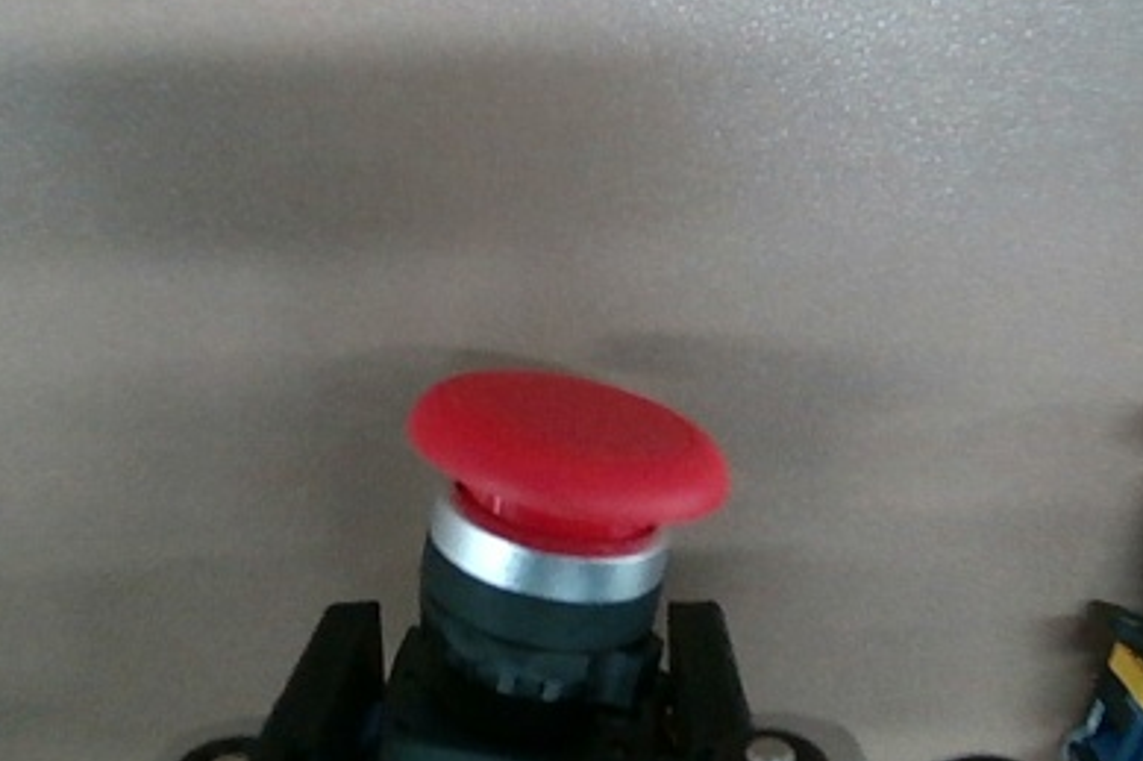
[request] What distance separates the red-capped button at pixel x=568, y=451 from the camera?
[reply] That's 5.0 inches.
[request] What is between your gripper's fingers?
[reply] A push button with a red cap
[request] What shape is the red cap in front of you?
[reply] Round, like a mushroom top
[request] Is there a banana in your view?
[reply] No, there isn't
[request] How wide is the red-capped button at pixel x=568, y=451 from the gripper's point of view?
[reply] Just about 1.5 inches.
